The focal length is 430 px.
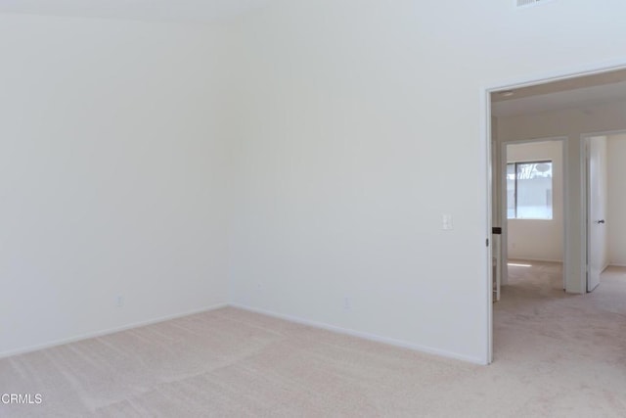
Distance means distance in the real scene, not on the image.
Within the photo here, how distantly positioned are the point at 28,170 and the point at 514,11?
411cm

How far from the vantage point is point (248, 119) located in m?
5.08

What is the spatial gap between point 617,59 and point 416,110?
1.38 m

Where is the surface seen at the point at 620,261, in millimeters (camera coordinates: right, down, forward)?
(5905, 1014, 8227)

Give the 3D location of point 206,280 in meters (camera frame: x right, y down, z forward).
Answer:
(-1.28, 0.86, 5.15)

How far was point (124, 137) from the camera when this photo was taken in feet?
14.3

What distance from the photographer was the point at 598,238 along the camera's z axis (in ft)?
21.9

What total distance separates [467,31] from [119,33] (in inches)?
117

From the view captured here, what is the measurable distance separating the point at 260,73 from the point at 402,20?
1849mm

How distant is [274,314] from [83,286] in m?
1.94

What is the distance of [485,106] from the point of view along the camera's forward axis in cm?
323

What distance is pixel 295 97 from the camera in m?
4.54

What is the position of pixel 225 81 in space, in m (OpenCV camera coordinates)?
(-1.02, -1.48, 5.00)

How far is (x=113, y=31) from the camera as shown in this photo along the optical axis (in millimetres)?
3797

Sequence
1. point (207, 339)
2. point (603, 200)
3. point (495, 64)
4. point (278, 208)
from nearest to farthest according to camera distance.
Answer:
point (495, 64) → point (207, 339) → point (278, 208) → point (603, 200)

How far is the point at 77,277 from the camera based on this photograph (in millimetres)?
4047

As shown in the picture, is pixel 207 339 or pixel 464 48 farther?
pixel 207 339

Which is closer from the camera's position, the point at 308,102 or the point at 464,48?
the point at 464,48

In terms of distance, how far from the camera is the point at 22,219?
3697 millimetres

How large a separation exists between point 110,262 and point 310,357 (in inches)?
89.2

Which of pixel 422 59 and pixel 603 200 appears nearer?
pixel 422 59

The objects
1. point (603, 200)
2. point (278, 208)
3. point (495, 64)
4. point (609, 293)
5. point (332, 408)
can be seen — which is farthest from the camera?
point (603, 200)

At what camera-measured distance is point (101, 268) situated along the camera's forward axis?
4211mm
